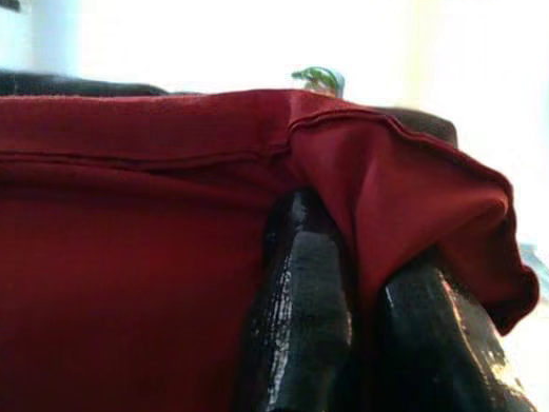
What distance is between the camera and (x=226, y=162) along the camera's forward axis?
0.319 feet

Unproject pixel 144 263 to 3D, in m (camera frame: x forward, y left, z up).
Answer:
(0.090, 0.027, -0.012)

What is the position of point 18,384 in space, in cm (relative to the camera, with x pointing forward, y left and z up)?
(7.7, 4.5, -3.2)

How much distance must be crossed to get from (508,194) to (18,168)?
103mm

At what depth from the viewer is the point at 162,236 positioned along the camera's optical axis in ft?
0.311

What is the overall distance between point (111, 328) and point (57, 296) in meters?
0.013

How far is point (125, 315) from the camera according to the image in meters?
0.083

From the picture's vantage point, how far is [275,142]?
9.5 centimetres

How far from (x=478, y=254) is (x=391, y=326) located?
1.08 inches

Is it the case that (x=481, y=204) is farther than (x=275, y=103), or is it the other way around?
(x=275, y=103)

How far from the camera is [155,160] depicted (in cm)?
9.8

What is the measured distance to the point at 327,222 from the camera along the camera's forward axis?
0.239ft

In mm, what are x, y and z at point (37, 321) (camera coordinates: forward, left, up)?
(82, 45, -22)

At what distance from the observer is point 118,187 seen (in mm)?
97

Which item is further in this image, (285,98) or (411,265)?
(285,98)

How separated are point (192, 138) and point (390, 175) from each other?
0.047m

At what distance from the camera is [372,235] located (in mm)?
68

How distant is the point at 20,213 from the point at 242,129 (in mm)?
54

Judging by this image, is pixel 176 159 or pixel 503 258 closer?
pixel 503 258

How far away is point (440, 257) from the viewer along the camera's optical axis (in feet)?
0.215

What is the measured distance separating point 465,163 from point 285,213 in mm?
34
